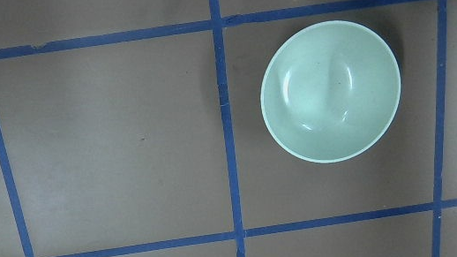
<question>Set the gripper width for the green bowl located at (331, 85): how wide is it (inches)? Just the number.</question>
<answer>5.3</answer>
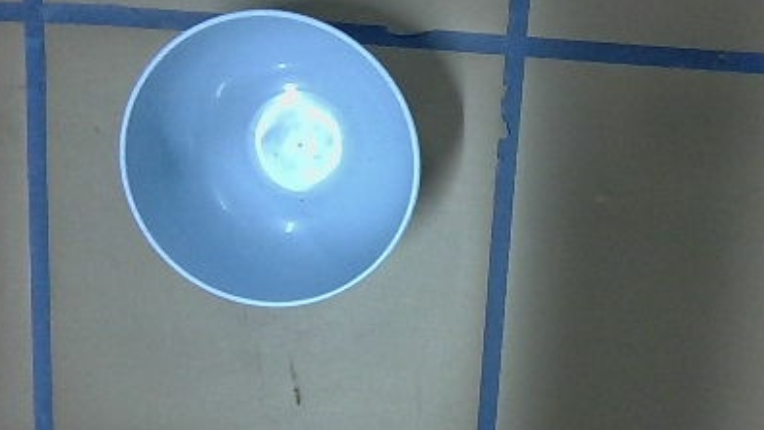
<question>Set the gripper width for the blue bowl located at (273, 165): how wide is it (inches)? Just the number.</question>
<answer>5.3</answer>
